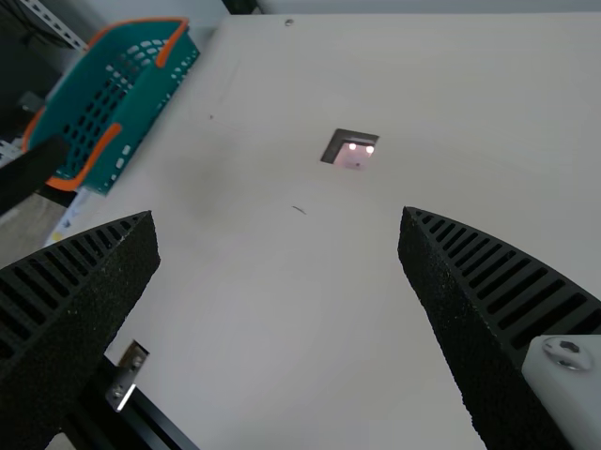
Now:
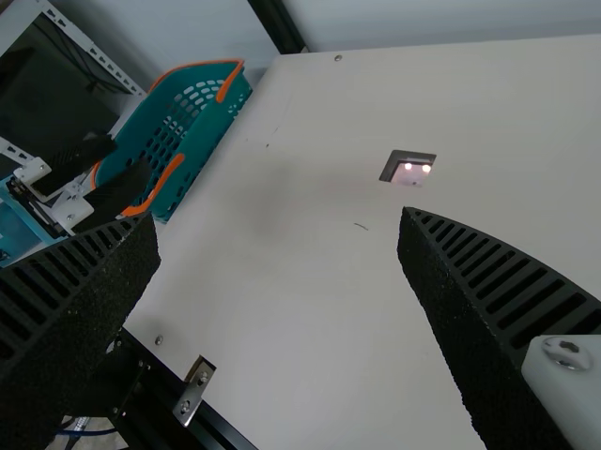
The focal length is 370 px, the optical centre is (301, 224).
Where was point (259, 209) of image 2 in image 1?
[200, 187]
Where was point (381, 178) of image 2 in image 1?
[323, 159]
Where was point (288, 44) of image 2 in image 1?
[239, 4]
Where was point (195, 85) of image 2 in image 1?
[140, 44]
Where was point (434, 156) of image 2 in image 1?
[376, 137]
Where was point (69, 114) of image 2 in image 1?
[1, 70]
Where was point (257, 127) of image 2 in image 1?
[202, 95]
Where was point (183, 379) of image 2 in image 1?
[116, 363]
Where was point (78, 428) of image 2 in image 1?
hidden
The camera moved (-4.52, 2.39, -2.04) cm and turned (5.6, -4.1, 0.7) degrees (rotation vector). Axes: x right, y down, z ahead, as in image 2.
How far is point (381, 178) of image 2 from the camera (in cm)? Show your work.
Match in image 1: (323, 159)
Lens distortion: small
Without the rotation = (323, 159) rotated by (-5.6, 4.1, -0.7) degrees = (349, 195)
Parallax in x = 349 - 381 = -32 px
Pixels from centre = 349 - 301 = 48 px
Depth = (focal length * move right - pixels from centre * move ahead) / parallax = (370 * (-4.52) - 48 * (-2.04)) / (-32) = (-1672.4 - (-97.92)) / (-32) = -1574.48 / (-32) = 49.2 cm
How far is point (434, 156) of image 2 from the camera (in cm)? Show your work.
Match in image 1: (376, 137)
Lens distortion: small
Without the rotation = (376, 137) rotated by (-5.6, 4.1, -0.7) degrees = (402, 172)
Parallax in x = 402 - 434 = -32 px
Pixels from centre = 402 - 301 = 101 px
Depth = (focal length * move right - pixels from centre * move ahead) / parallax = (370 * (-4.52) - 101 * (-2.04)) / (-32) = (-1672.4 - (-206.04)) / (-32) = -1466.36 / (-32) = 45.8 cm
